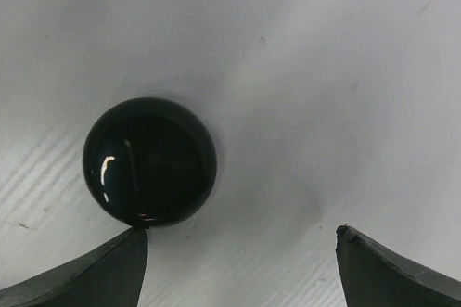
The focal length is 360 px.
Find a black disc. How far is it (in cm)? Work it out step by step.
Location: (149, 159)
Edges: (84, 170), (214, 153)
Size in the image = sqrt((214 - 84)^2 + (170 - 153)^2) = 131 px
Actual size: about 4.7 cm
Depth = focal length * actual size / size in the image = 360 * 4.7 / 131 = 12.9 cm
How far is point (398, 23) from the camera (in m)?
0.150
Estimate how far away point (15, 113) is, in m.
0.136
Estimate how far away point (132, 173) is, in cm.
12.8
